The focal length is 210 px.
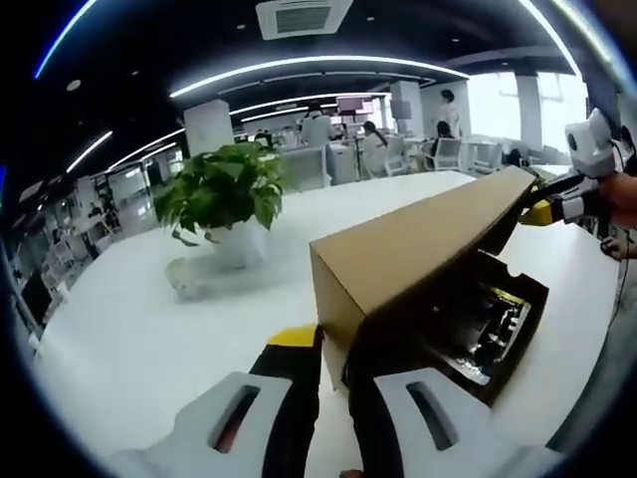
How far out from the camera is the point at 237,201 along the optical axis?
15.88 inches

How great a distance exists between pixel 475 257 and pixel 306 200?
0.74m

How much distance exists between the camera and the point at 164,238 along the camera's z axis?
778 mm

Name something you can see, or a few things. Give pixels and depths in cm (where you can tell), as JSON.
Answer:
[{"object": "leafy green plant", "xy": [224, 189], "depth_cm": 38.4}, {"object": "broad white table", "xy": [149, 329]}, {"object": "lid", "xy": [418, 243]}, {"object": "brown cardboard shoe box", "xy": [498, 329]}]

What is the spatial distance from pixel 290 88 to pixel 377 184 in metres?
5.50

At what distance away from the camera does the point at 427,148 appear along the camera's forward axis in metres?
3.07

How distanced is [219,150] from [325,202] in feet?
1.76

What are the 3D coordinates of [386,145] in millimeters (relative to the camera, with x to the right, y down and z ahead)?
(809, -1172, 2665)

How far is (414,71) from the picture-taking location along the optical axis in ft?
14.15

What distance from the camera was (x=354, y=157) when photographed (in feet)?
10.47

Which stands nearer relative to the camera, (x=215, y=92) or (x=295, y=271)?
(x=295, y=271)

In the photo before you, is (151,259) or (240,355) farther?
(151,259)

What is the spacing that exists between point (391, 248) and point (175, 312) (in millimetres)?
499

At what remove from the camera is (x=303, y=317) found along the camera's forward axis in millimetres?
345

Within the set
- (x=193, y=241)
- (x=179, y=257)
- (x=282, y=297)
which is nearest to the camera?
(x=282, y=297)

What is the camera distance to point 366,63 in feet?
13.03

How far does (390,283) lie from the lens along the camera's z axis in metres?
0.07

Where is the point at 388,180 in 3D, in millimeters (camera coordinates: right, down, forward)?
(314, -261, 1042)
